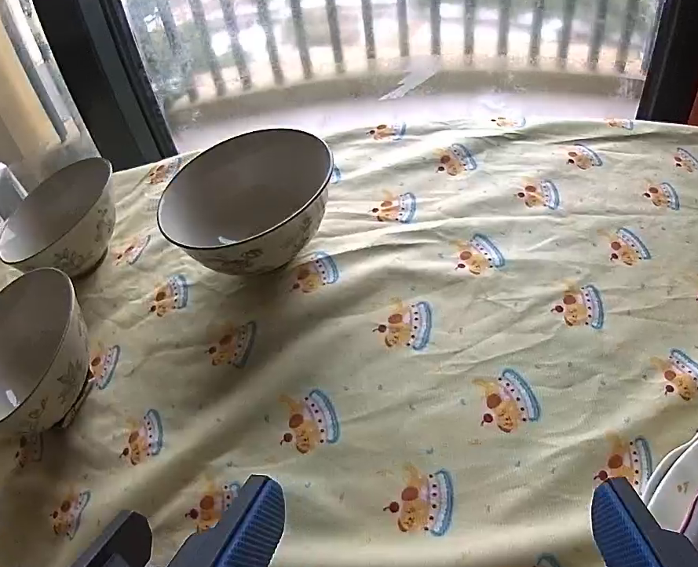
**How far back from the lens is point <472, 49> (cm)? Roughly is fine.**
58cm.

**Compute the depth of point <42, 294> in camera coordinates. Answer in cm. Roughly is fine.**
The depth is 32cm.

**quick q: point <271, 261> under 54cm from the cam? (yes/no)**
yes

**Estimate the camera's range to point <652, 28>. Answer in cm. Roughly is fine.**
Somewhere near 50cm.

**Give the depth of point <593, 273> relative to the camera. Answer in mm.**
Estimated at 316mm.

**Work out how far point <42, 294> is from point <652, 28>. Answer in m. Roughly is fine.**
Close to 0.75m.

